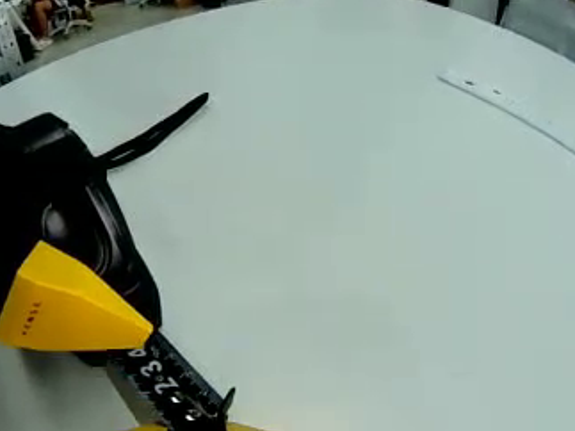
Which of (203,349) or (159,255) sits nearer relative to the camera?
(203,349)

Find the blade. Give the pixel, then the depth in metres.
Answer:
(166,374), 0.119 metres

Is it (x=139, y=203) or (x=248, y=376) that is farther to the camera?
(x=139, y=203)

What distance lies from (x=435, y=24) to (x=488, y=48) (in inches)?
4.96

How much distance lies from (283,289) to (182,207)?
7.8 centimetres

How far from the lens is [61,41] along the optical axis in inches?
128.80

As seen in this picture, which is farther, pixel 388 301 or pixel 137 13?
pixel 137 13

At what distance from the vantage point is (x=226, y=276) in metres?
0.169

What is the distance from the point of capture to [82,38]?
10.554 ft

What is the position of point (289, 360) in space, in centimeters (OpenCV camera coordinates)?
(0.2, 5.6, 14.0)

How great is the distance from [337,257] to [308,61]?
275 mm

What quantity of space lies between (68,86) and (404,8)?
0.681 meters

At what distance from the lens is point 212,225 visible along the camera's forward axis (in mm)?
194

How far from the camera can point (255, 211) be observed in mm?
204

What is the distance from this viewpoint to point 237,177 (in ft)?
0.739

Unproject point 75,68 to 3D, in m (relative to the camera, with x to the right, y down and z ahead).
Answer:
(-0.259, -0.198, 0.403)

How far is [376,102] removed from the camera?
0.312 meters

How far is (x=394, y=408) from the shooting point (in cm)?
12.7
